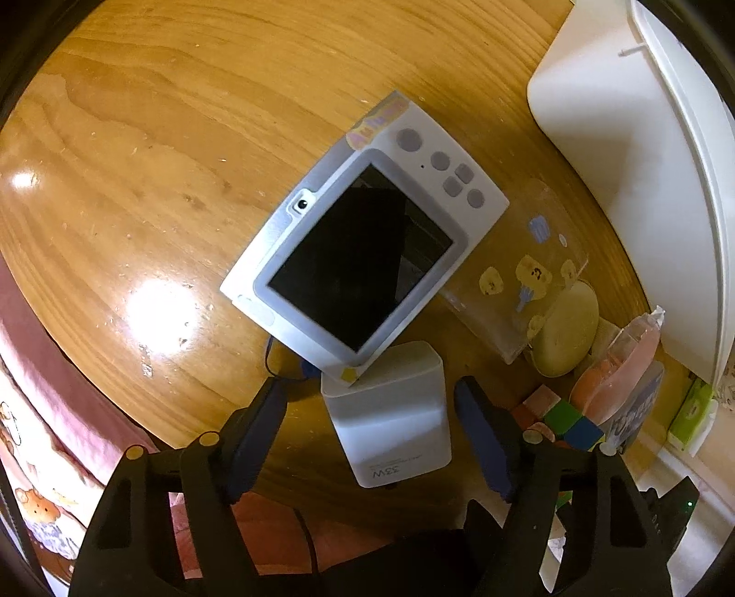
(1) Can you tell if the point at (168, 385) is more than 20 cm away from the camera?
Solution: no
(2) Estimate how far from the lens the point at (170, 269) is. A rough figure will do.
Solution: The point at (170, 269) lies at roughly 9 cm from the camera.
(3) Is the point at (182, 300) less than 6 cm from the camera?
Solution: no
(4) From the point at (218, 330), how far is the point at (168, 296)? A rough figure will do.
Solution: The real-world distance between the point at (218, 330) and the point at (168, 296) is approximately 3 cm.
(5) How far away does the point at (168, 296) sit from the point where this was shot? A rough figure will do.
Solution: The distance from the camera to the point at (168, 296) comes out to 9 cm.
